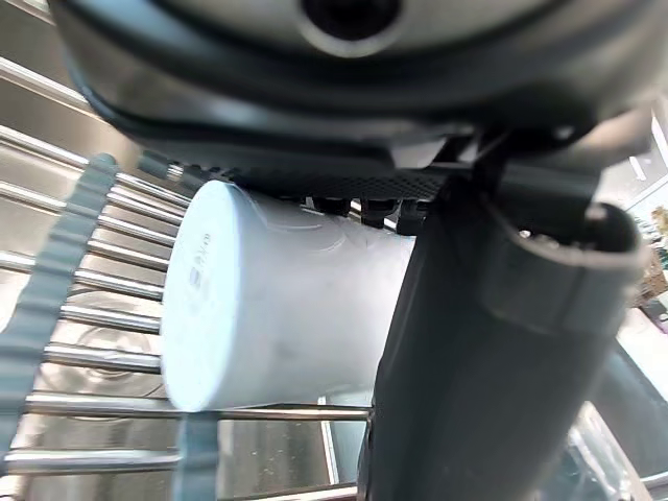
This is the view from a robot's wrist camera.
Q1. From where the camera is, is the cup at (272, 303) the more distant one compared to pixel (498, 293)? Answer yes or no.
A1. Yes

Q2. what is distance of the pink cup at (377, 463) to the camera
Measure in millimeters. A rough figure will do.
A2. No pink cup in this image

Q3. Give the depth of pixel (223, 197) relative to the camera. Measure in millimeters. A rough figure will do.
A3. 89 mm

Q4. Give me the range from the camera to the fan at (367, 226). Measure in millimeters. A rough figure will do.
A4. No fan in this image

